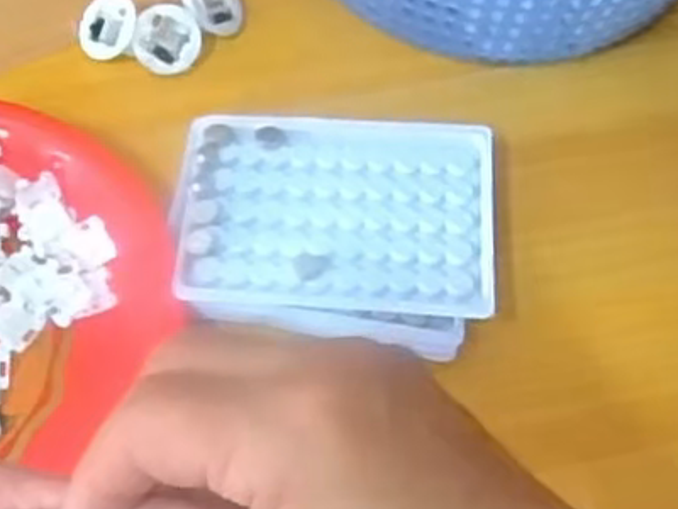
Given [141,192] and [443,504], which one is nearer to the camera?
[443,504]

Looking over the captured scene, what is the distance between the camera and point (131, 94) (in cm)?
51.4

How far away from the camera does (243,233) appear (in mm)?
461

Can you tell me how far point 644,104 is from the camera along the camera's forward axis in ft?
1.758

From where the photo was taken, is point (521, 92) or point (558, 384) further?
point (521, 92)

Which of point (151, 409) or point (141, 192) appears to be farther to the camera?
point (141, 192)

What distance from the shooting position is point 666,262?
1.624ft

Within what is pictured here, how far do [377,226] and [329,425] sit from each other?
0.846 ft

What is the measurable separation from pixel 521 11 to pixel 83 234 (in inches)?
8.49

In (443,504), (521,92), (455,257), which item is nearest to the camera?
(443,504)

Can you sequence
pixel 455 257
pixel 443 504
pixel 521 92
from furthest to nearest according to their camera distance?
pixel 521 92, pixel 455 257, pixel 443 504

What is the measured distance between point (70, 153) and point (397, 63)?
0.553 feet

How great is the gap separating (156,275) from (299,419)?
26.0 centimetres

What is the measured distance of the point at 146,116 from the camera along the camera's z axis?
1.664ft

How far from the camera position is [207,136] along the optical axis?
48.3 cm

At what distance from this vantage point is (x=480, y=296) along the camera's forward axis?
0.449m

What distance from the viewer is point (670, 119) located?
533 mm

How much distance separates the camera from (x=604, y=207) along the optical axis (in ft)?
1.663

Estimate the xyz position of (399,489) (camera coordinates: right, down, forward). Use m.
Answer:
(0.012, 0.046, 0.214)

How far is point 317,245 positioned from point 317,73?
11.7 centimetres

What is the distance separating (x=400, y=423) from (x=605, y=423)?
0.254 metres

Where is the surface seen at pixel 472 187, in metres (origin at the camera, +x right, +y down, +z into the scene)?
(0.057, -0.029, 0.474)

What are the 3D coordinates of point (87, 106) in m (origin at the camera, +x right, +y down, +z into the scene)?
(-0.118, -0.069, 0.505)
